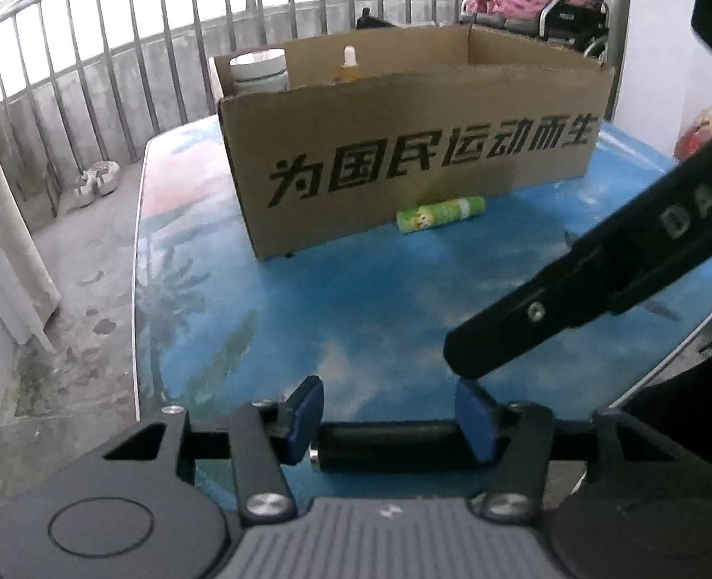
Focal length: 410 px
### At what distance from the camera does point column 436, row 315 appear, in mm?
231 millimetres.

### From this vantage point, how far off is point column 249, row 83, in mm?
329 millimetres.

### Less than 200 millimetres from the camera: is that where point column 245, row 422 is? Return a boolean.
True

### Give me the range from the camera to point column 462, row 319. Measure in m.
0.23 metres.

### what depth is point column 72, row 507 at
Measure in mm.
51 millimetres.

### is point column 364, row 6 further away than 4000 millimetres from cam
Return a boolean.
False

